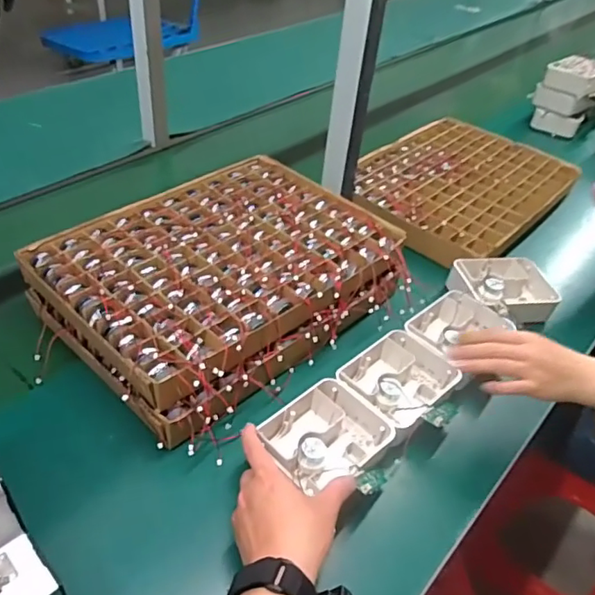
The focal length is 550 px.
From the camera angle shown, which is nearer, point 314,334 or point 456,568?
point 314,334

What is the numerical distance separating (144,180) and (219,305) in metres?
0.59

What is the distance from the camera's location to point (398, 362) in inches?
26.54

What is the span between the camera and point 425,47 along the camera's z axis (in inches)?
69.95

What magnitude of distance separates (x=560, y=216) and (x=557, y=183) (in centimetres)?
73.3

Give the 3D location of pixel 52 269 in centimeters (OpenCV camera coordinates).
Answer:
(-29.3, -3.3, 63.3)

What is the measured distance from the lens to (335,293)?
2.126 feet

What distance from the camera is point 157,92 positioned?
1.04 meters

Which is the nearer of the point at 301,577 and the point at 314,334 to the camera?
the point at 301,577

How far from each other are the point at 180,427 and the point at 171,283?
179mm

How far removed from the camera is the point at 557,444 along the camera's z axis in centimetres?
88.7

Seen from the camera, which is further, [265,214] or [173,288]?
[265,214]

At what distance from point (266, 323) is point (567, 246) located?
53.98 inches

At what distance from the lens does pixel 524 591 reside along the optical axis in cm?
104.0

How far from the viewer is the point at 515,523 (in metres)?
1.27

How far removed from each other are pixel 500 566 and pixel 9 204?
1.10 meters

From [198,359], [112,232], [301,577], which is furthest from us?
[112,232]

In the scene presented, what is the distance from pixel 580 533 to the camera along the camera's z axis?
1.24 meters

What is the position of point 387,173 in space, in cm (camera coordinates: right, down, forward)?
(15.2, -21.1, 97.9)

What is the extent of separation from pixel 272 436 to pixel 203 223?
1.002 ft

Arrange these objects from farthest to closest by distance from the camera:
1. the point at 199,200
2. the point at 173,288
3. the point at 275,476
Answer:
the point at 199,200, the point at 173,288, the point at 275,476

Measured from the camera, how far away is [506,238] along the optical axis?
857 mm

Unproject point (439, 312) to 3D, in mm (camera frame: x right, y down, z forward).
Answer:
(189, 21, 751)
